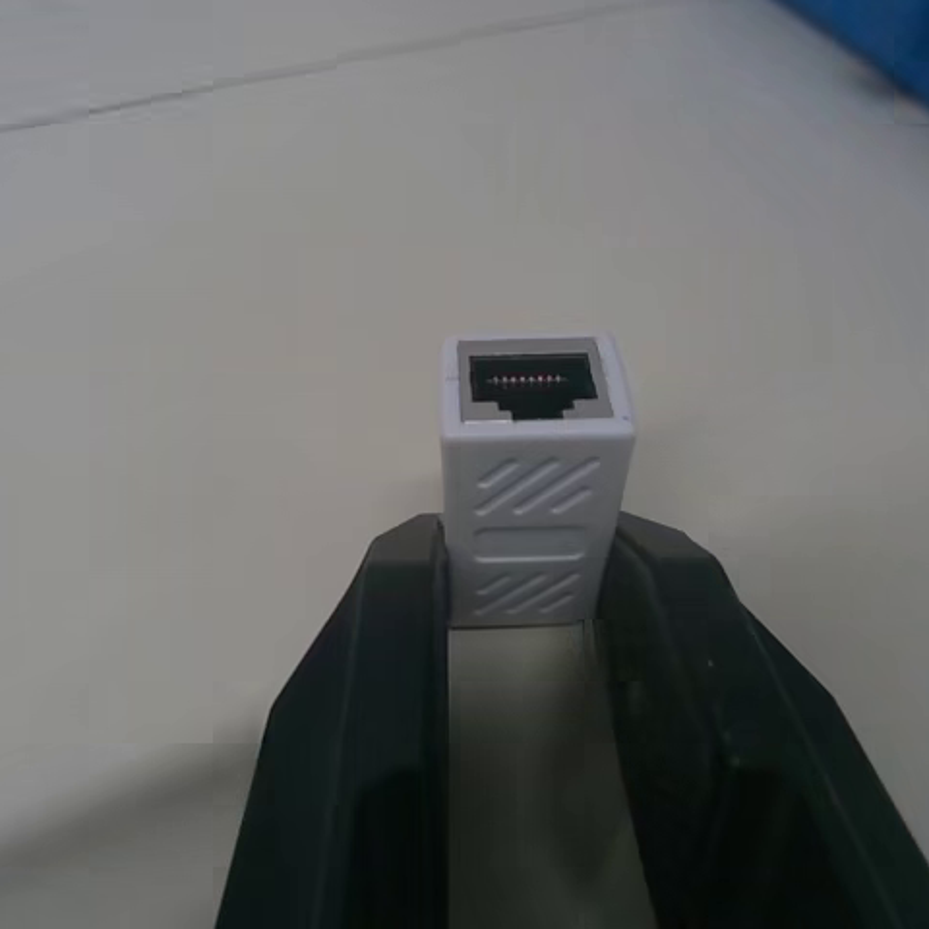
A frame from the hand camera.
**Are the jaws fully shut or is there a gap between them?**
Partly open, with a gap

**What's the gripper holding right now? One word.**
Coupler

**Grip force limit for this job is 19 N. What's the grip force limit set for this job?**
The grip force limit is 19 N.

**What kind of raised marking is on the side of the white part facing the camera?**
Diagonal ridges around a horizontal bar

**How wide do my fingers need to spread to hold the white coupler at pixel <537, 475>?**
1.9 centimetres

